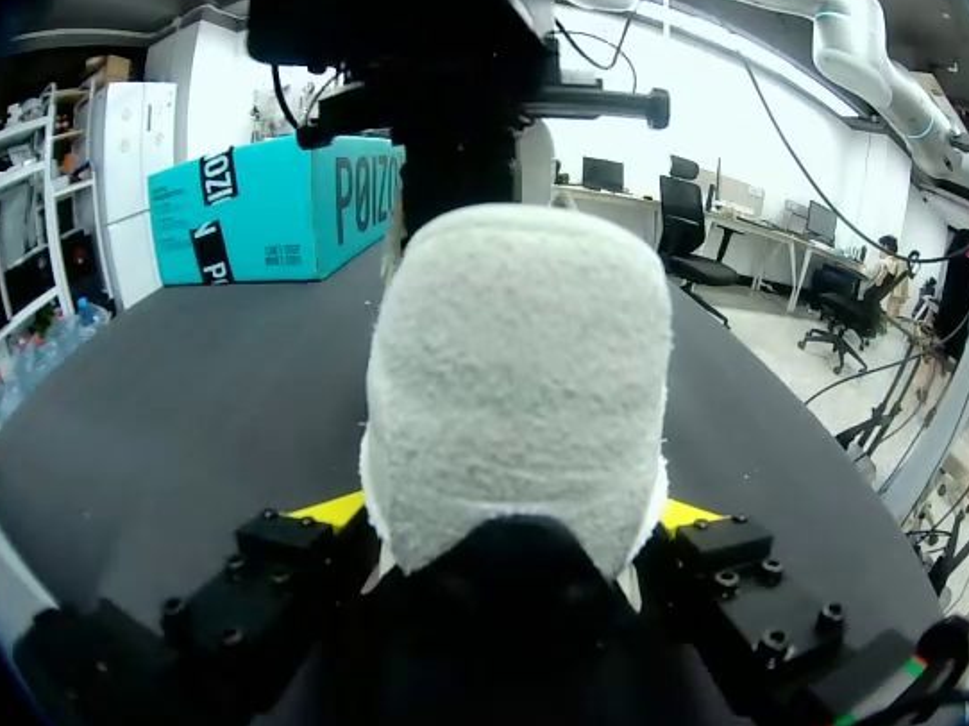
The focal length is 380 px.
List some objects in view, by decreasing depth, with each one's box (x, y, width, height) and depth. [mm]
white desk: [554, 184, 107, 65]; 2948 mm
white desk: [710, 215, 154, 98]; 2823 mm
computer monitor: [581, 157, 43, 34]; 2659 mm
black office chair: [658, 159, 80, 168]; 2092 mm
turquoise cardboard box: [148, 136, 256, 148]; 315 mm

